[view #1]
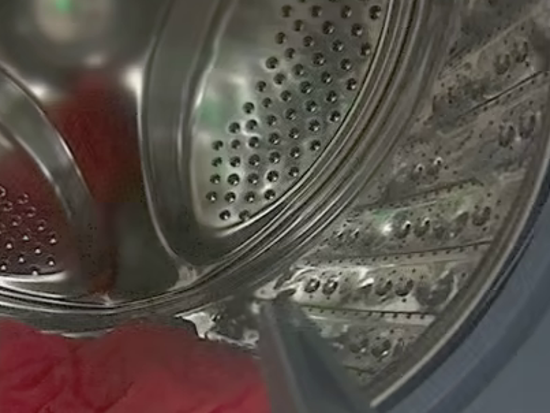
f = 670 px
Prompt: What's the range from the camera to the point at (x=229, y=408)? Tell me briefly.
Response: Maybe 37.6 cm.

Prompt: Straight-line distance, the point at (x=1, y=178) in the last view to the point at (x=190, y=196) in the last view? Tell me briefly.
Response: I get 15.7 cm.

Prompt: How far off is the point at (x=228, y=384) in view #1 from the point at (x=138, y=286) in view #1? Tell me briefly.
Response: My estimate is 20.9 cm.

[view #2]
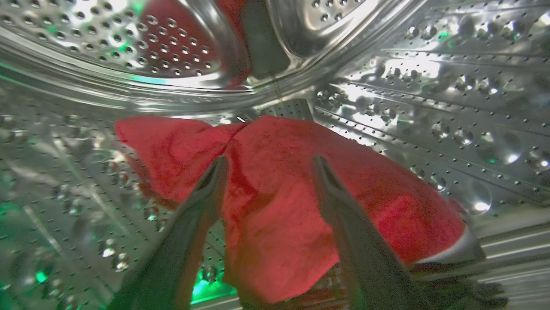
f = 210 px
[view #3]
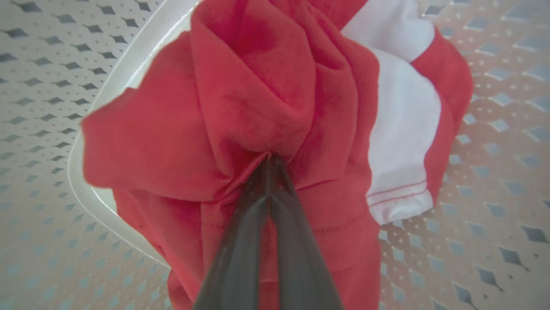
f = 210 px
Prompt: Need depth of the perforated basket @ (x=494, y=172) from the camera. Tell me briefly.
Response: Maybe 11.2 cm.

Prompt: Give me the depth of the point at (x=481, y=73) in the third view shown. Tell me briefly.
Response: 11.0 cm, roughly.

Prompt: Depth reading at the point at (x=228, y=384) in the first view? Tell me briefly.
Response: The camera is 39.8 cm from the point at (x=228, y=384) in the first view.

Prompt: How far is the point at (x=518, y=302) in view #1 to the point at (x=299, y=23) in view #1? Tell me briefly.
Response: 35.7 cm

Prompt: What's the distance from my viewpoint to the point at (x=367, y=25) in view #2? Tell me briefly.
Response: It's 25.9 cm away.

